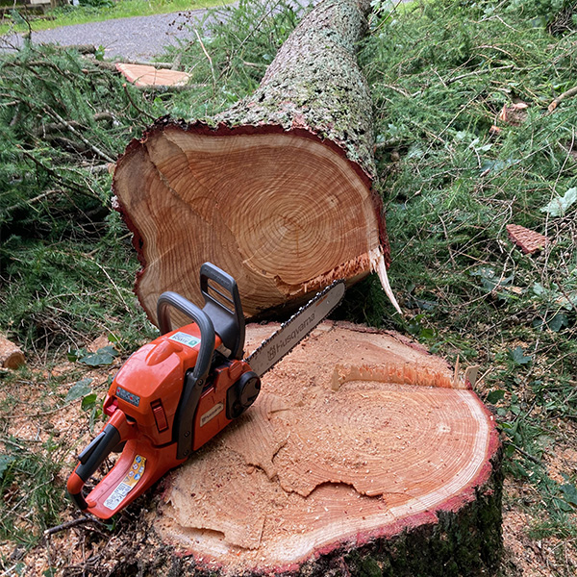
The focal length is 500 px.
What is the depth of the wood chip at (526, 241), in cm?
290.8
